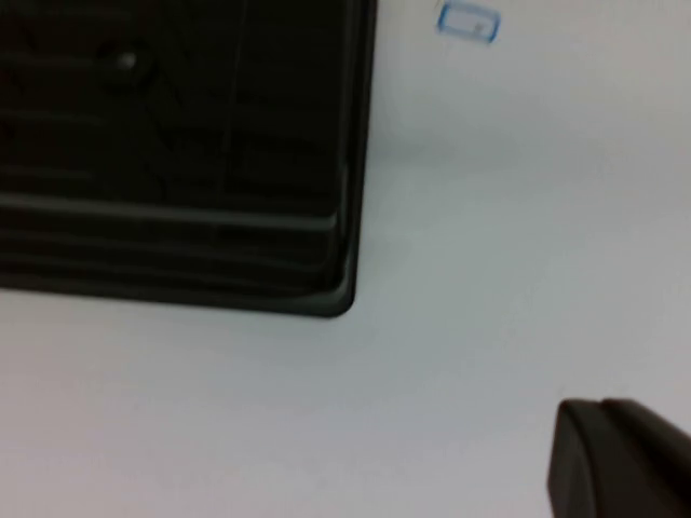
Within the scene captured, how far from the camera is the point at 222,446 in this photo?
1.132ft

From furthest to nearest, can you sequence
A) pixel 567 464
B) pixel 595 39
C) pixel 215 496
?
pixel 595 39 → pixel 215 496 → pixel 567 464

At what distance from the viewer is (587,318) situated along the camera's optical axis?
374 millimetres

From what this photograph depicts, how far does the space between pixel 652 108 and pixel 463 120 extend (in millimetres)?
120

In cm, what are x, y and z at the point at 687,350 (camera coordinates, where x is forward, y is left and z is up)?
(37.2, -19.3, -4.3)

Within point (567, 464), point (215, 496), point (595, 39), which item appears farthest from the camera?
point (595, 39)

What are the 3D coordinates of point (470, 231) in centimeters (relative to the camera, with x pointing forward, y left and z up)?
(38.6, -7.5, 2.5)

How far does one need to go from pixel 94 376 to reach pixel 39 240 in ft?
0.25

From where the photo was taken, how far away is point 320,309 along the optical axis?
35.8cm

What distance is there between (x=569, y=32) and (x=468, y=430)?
0.27m

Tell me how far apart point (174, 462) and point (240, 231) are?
0.410ft

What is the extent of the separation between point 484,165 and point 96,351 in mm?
247

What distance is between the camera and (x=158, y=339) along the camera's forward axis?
1.177 feet

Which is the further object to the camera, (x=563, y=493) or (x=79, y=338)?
(x=79, y=338)

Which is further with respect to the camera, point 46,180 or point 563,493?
point 46,180

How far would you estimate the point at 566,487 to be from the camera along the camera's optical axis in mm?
109

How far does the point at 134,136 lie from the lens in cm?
37.1

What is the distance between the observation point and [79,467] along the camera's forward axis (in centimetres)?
33.9

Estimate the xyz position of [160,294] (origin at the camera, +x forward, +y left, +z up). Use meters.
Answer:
(0.354, 0.099, -0.011)

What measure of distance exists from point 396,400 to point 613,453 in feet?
0.87

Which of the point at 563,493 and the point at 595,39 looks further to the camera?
the point at 595,39

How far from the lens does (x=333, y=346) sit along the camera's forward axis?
0.36 m

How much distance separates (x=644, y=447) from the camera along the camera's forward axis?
0.10 metres
